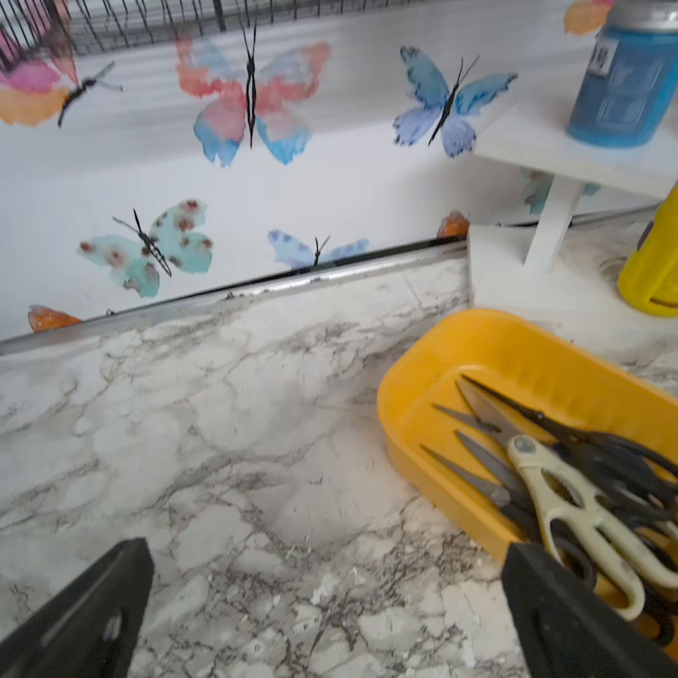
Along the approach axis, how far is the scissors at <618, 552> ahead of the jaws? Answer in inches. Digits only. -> 3.8
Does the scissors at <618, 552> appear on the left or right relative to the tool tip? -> right
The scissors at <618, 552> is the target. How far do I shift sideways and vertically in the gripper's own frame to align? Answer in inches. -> right 7.3 / down 5.1
